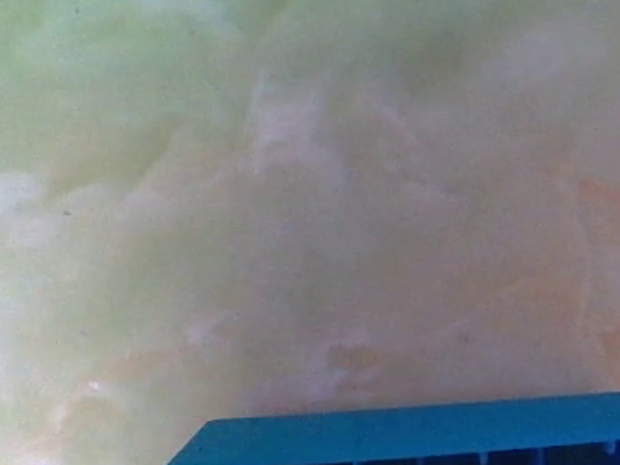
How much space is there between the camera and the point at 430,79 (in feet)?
0.342

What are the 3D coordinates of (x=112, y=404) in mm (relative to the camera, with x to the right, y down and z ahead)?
(-31, 28, 114)

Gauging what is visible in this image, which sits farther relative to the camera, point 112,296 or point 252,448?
point 112,296

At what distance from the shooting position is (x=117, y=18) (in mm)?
112

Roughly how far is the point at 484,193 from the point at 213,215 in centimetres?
4.3

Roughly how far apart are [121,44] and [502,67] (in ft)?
0.195

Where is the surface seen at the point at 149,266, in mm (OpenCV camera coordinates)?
(-25, 5, 112)

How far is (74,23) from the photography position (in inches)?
4.46

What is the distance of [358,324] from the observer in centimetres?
10.7

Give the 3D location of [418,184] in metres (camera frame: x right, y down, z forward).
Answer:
(0.017, -0.007, 0.105)

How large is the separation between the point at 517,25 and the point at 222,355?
6.9 cm

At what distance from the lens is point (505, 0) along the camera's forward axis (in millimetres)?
102

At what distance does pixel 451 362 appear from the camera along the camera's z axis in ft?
0.344

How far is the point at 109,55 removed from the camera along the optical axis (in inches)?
4.43

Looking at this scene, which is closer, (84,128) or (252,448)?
(252,448)

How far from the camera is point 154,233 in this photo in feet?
0.368

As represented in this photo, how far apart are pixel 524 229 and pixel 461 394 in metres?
0.028

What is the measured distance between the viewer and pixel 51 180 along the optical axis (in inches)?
4.51

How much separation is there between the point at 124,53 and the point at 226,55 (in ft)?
0.052
